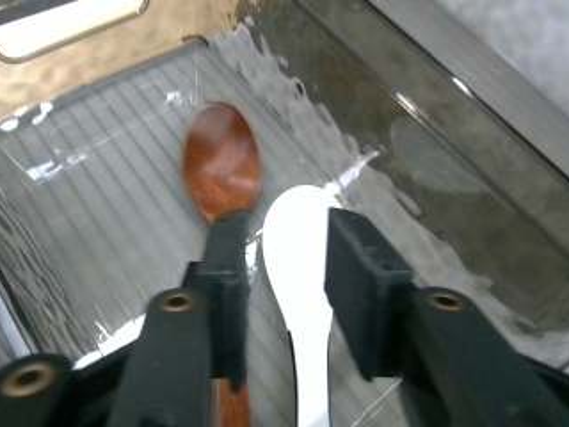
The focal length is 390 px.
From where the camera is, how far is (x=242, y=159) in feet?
0.649

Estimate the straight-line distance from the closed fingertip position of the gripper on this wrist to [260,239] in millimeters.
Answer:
87

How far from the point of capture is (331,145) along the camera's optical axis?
222 mm

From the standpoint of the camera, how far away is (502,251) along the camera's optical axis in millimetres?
159

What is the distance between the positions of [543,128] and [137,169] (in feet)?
0.863

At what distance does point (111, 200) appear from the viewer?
0.642 ft

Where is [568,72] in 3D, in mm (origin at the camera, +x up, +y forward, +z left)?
(93, 266, -186)

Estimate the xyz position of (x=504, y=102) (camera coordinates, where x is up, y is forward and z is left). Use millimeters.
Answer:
(76, 275, -150)

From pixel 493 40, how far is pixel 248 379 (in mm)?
290

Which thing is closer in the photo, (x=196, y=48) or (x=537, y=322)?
(x=537, y=322)

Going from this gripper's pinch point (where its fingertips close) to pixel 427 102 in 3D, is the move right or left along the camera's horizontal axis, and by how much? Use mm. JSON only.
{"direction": "right", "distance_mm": 59}

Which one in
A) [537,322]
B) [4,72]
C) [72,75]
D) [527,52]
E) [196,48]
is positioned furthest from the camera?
[527,52]

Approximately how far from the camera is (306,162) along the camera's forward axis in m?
0.226

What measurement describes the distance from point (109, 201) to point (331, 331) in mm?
130

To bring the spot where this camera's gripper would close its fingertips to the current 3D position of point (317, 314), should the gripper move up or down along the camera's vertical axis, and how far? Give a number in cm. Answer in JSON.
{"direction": "down", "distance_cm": 3.7}

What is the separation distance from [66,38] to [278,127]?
125 millimetres

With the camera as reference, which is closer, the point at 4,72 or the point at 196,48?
the point at 4,72

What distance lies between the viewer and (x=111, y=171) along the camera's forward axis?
20.2 centimetres

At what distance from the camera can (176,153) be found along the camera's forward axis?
21.4 cm

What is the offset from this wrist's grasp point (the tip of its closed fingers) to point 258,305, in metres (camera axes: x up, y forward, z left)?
(-0.037, 0.072, 0.014)

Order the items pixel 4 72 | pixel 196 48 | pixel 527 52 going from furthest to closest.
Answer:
pixel 527 52, pixel 196 48, pixel 4 72

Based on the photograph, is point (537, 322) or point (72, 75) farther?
point (72, 75)

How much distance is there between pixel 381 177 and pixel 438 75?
56 mm

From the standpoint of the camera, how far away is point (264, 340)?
0.180 meters

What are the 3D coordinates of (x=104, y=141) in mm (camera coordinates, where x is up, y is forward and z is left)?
(40, 209, 101)

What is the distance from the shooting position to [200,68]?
24.2 centimetres

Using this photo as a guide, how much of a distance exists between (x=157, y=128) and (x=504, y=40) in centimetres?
25.2
